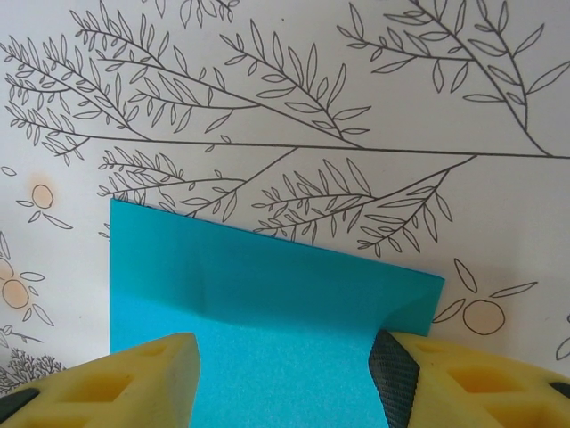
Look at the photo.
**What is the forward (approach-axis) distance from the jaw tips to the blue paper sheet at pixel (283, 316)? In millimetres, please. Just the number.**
7

